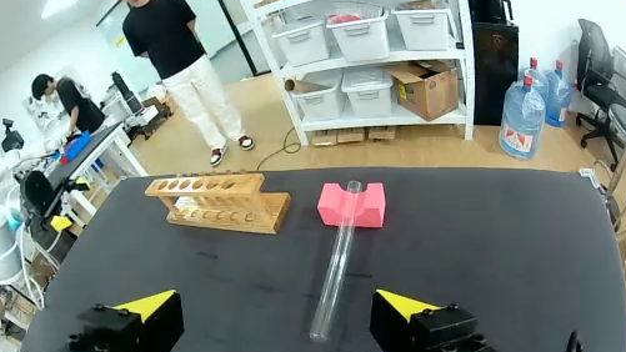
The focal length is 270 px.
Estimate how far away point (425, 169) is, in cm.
35.2
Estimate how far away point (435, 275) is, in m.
0.248
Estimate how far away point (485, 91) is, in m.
1.158
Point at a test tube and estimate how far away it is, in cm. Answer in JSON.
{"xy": [326, 310], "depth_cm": 26.2}
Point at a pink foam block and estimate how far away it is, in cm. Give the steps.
Pixel: (370, 201)
Opposite edges: (317, 205), (384, 205)
Size in the image = 384 - 317 = 67 px
Real size ~ 8.2 cm
Depth = focal length * real size / size in the image = 270 * 8.2 / 67 = 33.0 cm
